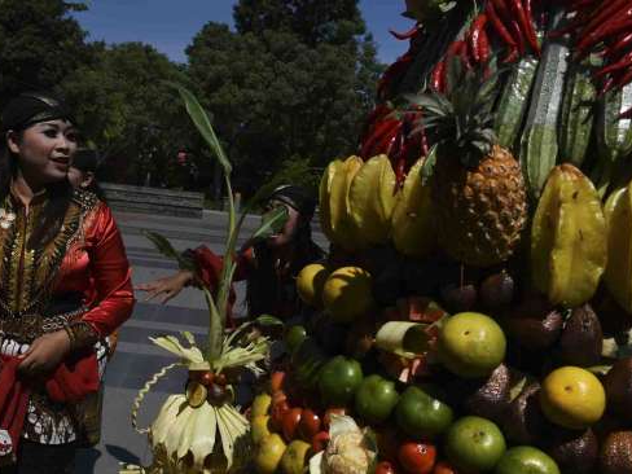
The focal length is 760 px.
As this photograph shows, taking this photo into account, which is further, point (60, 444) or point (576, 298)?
point (60, 444)

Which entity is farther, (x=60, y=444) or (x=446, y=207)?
(x=60, y=444)

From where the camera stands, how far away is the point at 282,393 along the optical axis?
2.42 metres

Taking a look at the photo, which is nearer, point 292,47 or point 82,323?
point 82,323

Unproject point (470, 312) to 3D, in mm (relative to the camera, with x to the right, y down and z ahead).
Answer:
(376, 184, 1855)

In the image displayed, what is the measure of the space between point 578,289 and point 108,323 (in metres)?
1.56

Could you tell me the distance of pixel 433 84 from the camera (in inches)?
83.3

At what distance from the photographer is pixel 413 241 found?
2035 mm

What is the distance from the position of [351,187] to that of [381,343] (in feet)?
1.53

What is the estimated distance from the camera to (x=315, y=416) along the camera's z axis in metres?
2.20

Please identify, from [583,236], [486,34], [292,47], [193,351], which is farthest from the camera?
[292,47]

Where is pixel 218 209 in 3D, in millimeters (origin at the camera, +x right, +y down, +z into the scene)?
(-3317, -944, 25721)

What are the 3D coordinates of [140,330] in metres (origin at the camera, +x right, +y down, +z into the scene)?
(-1.53, 0.82, 6.60)

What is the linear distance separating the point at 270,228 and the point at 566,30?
1.14 metres

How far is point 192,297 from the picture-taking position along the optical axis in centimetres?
859

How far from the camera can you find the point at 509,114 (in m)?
2.02

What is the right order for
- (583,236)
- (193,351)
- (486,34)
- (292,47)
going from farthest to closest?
1. (292,47)
2. (193,351)
3. (486,34)
4. (583,236)

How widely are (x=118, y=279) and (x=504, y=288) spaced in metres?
1.39

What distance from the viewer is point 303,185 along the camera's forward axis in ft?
11.1

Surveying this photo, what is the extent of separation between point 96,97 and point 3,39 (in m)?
4.44

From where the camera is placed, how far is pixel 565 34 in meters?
2.02

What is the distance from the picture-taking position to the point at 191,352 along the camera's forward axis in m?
2.50

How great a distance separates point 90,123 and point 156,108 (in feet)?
12.4
